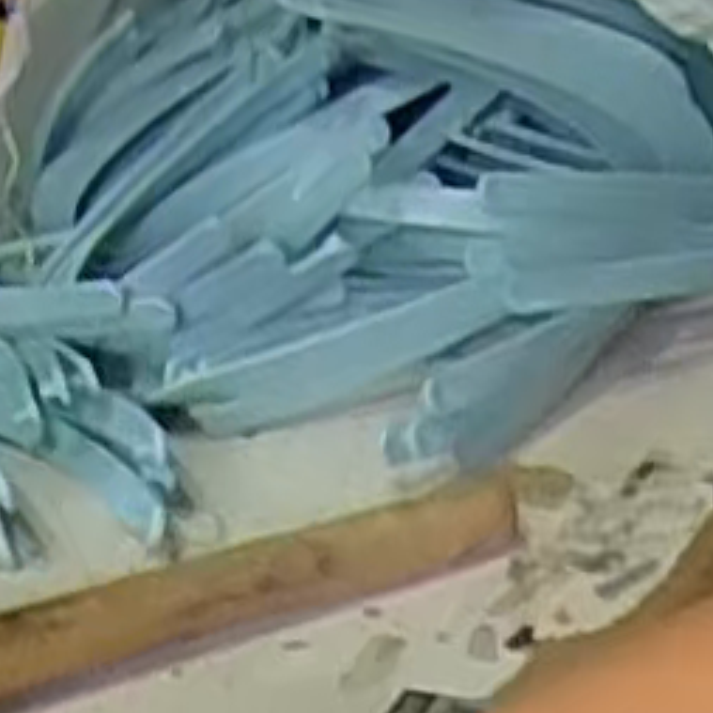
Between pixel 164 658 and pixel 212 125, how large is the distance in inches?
15.62

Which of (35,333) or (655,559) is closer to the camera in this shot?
(655,559)

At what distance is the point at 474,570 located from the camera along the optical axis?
620 millimetres

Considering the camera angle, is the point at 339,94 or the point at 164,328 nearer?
the point at 164,328

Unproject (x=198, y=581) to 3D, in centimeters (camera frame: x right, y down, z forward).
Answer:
(-5.5, 7.8, 58.9)

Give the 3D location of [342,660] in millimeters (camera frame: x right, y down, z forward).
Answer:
(-5, 105, 587)

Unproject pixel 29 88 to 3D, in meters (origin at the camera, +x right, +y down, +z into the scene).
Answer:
(-0.169, -0.138, 0.888)

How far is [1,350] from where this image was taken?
83.7 cm

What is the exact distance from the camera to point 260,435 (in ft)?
2.546

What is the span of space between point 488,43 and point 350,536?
0.303 metres

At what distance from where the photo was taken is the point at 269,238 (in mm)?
780

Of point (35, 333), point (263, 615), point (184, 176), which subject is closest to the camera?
point (263, 615)

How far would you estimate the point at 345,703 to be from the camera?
0.559 m

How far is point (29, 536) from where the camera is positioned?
0.699m

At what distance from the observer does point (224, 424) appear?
2.561 feet

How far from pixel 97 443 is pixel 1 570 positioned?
9.8 centimetres

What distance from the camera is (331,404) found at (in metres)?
0.794

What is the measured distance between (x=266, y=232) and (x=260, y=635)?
24.2 cm

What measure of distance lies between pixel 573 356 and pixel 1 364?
27.7cm

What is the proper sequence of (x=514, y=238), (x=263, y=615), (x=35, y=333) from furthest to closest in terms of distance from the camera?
(x=35, y=333)
(x=514, y=238)
(x=263, y=615)

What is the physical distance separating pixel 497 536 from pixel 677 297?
0.655ft

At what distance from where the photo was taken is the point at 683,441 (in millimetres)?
708

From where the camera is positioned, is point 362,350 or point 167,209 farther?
point 167,209
